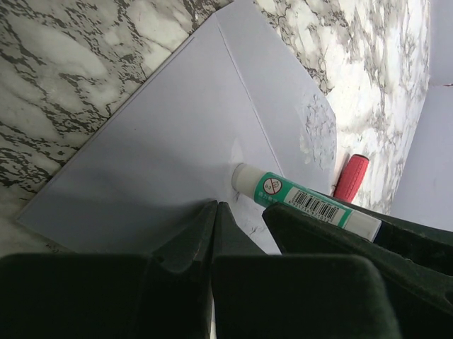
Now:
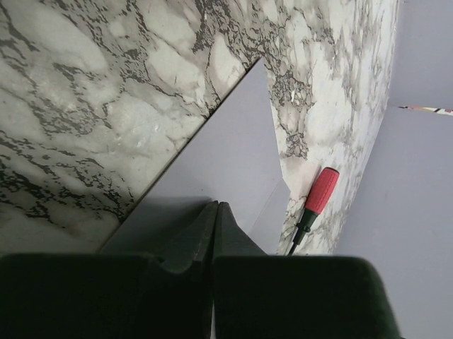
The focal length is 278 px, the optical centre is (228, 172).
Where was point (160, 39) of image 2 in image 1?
[153, 43]
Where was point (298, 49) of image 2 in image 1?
[304, 36]
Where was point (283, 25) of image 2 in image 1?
[283, 14]
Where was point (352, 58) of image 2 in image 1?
[374, 38]
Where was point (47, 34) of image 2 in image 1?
[51, 50]
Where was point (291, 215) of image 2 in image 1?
hidden
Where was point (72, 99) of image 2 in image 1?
[78, 103]
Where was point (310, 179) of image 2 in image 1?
[337, 168]
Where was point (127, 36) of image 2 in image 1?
[121, 43]
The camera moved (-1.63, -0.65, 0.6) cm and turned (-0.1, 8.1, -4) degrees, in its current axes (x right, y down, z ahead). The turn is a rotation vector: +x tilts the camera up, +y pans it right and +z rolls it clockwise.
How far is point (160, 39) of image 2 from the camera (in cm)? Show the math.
In image 1: (153, 43)
Lens distortion: small
With the camera's turn undone = (153, 43) rotated by (0.1, -8.1, 4) degrees = (119, 30)
Shift in x = 119 - 160 = -41 px
Pixels from centre = 119 - 228 = -109 px
Depth = (focal length * move right - pixels from centre * move ahead) / shift = (278 * (-1.63) - (-109) * 0.6) / (-41) = (-453.14 - (-65.4)) / (-41) = -387.74 / (-41) = 9.5 cm
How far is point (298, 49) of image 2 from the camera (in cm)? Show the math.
In image 1: (304, 36)
Lens distortion: small
With the camera's turn undone = (304, 36) rotated by (0.1, -8.1, 4) degrees = (272, 44)
Shift in x = 272 - 298 = -26 px
Pixels from centre = 272 - 228 = 44 px
Depth = (focal length * move right - pixels from centre * move ahead) / shift = (278 * (-1.63) - 44 * 0.6) / (-26) = (-453.14 - 26.4) / (-26) = -479.54 / (-26) = 18.4 cm
